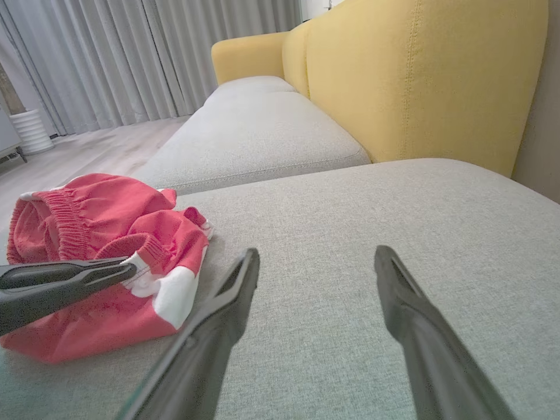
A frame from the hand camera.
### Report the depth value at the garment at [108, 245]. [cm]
The depth is 23.3 centimetres.

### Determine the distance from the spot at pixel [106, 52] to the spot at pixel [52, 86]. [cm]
72.0 centimetres or so.

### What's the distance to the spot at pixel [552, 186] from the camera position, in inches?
It's about 21.7 inches away.

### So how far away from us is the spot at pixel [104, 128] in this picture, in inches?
The depth is 141.4 inches.

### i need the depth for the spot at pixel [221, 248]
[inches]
It's roughly 11.9 inches from the lens.

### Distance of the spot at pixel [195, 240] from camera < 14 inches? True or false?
true

